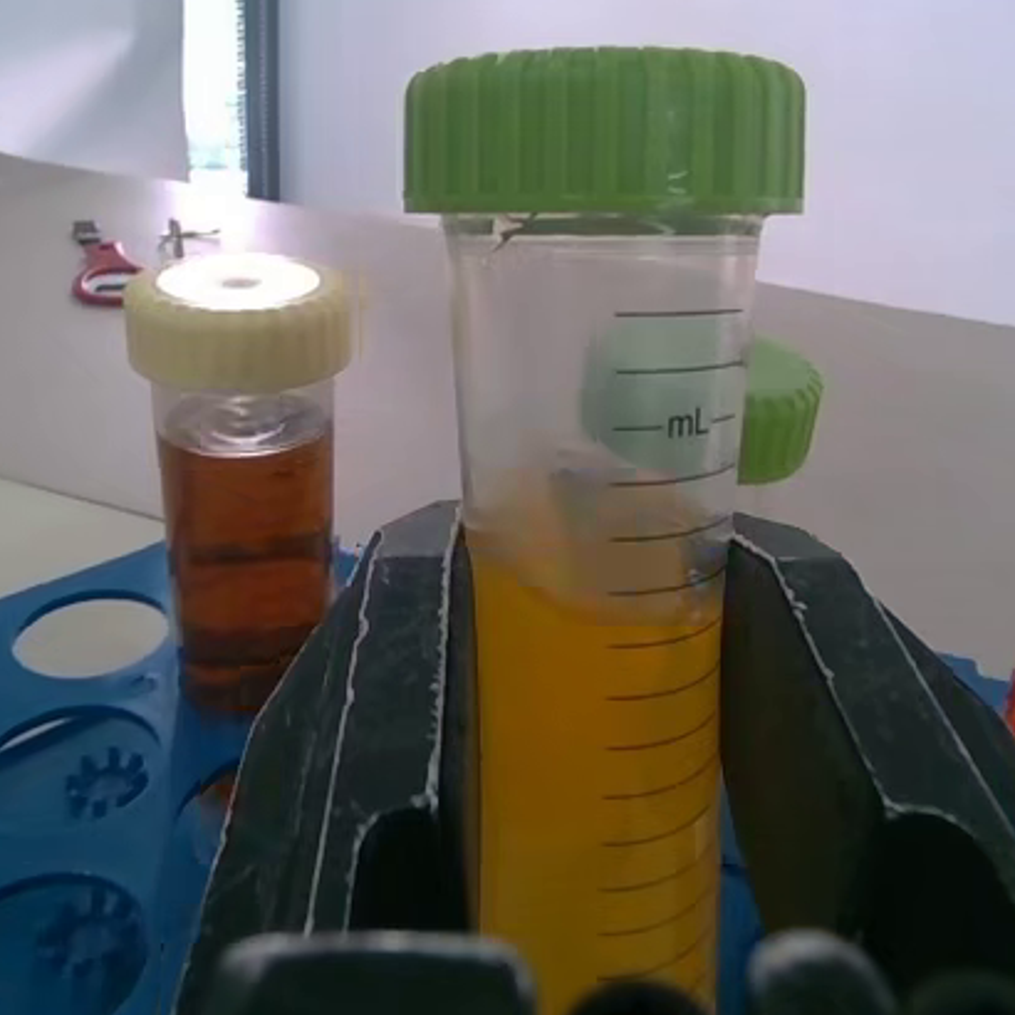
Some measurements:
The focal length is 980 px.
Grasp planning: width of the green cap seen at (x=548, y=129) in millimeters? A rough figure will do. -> 11 mm
